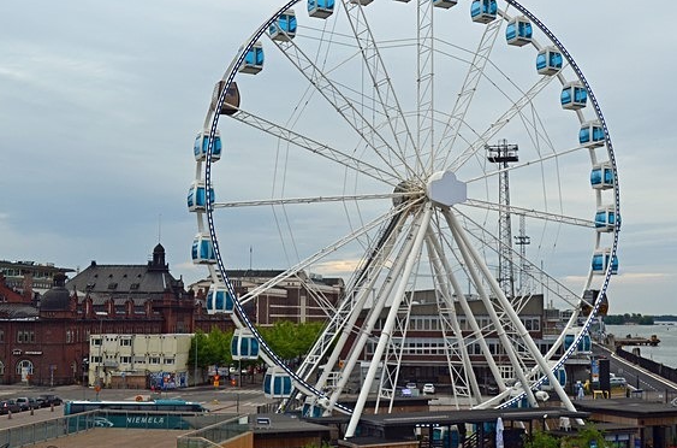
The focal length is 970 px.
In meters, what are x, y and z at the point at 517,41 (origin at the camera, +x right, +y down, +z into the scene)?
(8.44, -8.59, 45.40)

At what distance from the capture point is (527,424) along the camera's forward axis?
151 feet

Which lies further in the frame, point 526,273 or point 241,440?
point 526,273

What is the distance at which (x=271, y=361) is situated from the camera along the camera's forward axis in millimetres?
40398

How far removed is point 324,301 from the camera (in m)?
39.8

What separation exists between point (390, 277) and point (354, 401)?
7.90 metres

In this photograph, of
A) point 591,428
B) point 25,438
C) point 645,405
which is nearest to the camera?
point 25,438

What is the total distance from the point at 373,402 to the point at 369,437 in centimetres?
1624

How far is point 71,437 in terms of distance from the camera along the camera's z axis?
33348mm

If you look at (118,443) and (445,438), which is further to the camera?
(445,438)

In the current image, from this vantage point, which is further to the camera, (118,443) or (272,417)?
(272,417)

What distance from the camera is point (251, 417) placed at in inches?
1516

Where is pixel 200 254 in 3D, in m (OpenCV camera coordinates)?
(-5.55, 1.23, 39.58)

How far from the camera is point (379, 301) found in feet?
139

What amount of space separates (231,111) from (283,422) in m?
12.9

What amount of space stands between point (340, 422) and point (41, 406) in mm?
37732

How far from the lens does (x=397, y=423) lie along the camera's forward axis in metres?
39.5

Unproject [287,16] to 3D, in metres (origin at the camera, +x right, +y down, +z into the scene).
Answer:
(-2.12, -8.74, 41.12)

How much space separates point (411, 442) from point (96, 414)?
12.0m

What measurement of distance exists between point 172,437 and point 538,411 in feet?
59.3

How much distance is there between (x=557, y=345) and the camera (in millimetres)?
46796

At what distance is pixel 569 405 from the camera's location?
45.1 m

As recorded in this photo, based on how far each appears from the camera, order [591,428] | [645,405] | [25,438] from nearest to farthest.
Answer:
[25,438] < [591,428] < [645,405]
